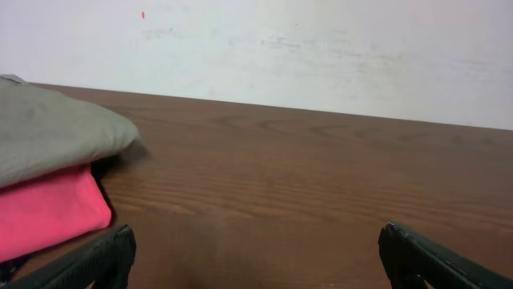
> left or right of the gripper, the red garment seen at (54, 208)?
left
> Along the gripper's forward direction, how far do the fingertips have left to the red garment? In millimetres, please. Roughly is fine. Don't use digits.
one hundred twenty-nine millimetres
